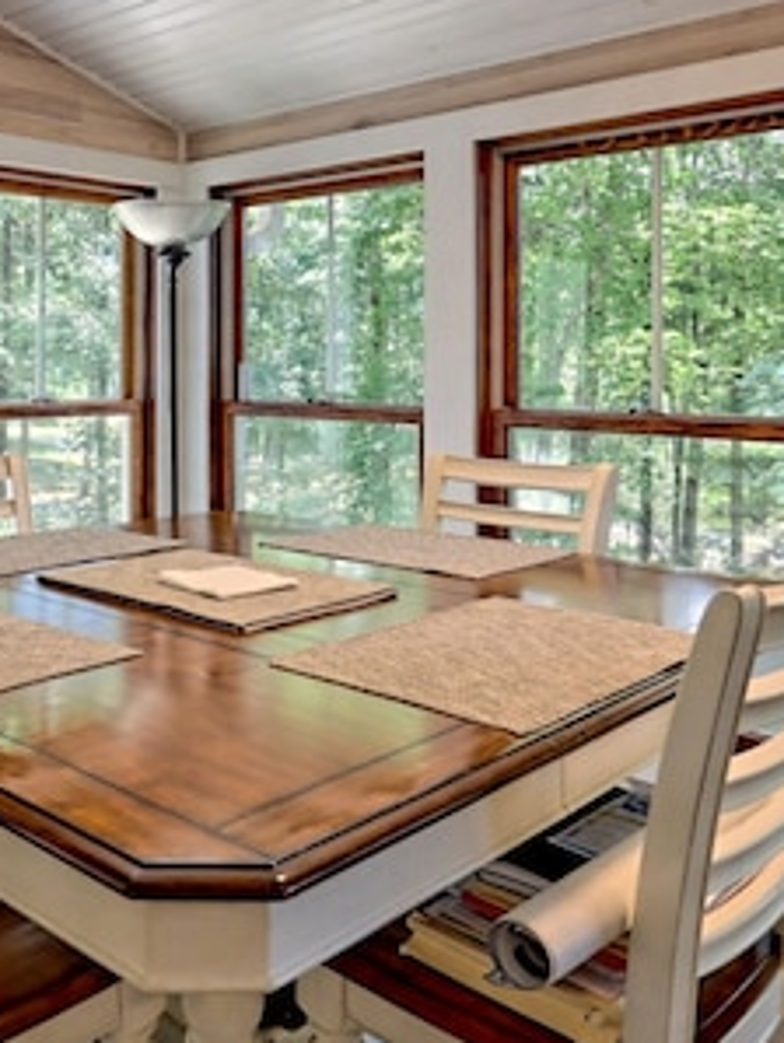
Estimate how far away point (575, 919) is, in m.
1.03
